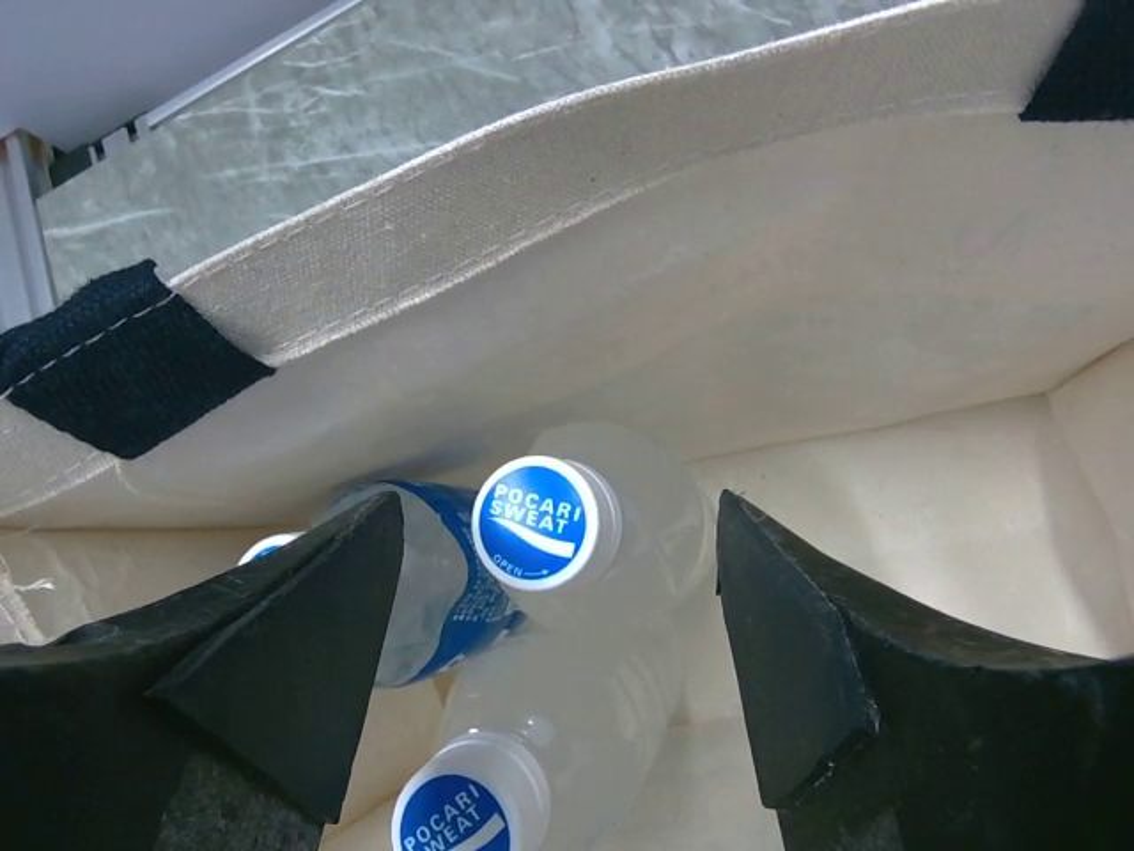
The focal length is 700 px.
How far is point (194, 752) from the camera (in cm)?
7.1
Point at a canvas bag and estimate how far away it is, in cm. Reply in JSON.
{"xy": [805, 261], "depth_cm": 16.7}
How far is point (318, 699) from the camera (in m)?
0.103
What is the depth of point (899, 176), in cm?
13.6
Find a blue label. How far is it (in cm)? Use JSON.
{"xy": [450, 814], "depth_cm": 14.5}
